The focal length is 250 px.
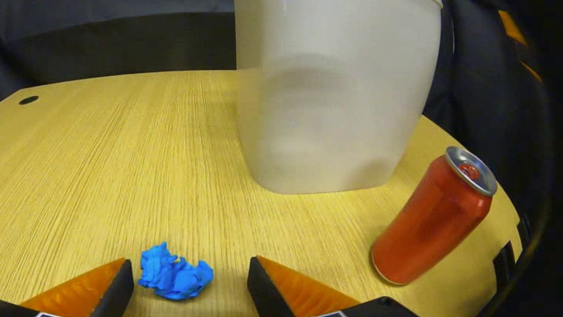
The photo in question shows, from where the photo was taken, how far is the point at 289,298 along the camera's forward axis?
0.105 m

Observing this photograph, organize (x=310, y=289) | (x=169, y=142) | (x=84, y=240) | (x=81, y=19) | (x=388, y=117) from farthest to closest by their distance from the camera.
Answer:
(x=81, y=19)
(x=169, y=142)
(x=388, y=117)
(x=84, y=240)
(x=310, y=289)

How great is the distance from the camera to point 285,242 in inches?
7.78

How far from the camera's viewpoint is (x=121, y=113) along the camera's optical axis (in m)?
0.324

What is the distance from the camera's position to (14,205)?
0.133 metres

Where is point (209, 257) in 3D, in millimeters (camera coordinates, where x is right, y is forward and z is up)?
(-50, 168, -85)

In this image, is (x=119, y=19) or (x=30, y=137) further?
(x=119, y=19)

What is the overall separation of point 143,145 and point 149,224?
0.441 ft

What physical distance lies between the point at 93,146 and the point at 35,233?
0.156m

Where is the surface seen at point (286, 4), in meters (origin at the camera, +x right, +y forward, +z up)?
(0.014, 0.133, 0.111)

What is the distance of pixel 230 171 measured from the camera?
25.9 cm

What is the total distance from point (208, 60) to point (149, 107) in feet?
0.849

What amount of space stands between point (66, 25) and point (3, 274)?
25.09 inches

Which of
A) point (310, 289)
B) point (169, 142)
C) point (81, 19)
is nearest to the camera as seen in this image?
point (310, 289)

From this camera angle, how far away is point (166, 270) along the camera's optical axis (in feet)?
0.404

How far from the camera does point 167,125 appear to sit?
31.5 centimetres

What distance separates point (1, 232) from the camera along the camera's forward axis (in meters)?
0.103

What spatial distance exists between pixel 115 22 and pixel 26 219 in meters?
0.540

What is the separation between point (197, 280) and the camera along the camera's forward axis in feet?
0.424

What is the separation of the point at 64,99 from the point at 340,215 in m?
0.533

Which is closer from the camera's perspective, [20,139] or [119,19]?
[20,139]

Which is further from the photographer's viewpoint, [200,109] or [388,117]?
[200,109]

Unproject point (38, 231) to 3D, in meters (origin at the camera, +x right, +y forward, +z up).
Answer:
(-0.202, 0.127, -0.074)
